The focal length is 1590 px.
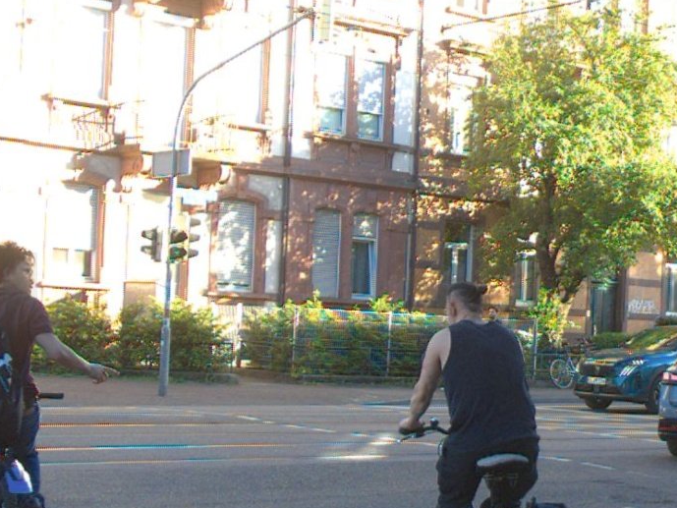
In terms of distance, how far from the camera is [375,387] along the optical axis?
109 feet

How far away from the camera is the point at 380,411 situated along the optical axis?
26098 mm

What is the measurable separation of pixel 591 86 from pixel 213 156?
8.75 metres

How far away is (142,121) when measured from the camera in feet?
117

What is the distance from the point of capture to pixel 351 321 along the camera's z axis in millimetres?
33778

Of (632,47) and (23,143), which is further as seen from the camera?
(632,47)

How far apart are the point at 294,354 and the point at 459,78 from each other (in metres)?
11.0

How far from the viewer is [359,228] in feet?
129

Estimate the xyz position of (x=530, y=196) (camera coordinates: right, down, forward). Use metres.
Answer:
(4.53, -1.32, 37.41)

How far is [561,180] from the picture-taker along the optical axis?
3657cm

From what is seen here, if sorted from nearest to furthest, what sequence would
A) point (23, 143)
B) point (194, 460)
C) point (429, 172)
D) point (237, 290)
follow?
point (194, 460) → point (23, 143) → point (237, 290) → point (429, 172)

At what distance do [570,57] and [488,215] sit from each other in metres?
4.70

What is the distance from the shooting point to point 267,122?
3776 cm

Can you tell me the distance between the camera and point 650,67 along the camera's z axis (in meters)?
37.7

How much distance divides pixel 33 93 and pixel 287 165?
6.48 metres

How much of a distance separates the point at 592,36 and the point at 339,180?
7.28m

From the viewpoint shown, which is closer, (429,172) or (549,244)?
(549,244)

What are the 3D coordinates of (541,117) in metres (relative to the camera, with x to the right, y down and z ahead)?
(4.62, -2.97, 36.06)

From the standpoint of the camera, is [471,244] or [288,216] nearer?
[288,216]

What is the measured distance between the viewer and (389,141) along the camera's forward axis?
39.6 m

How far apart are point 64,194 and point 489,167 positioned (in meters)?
10.7

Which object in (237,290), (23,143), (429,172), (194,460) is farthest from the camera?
(429,172)

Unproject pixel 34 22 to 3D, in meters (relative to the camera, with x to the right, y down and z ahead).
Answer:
(-6.23, -4.55, 34.10)
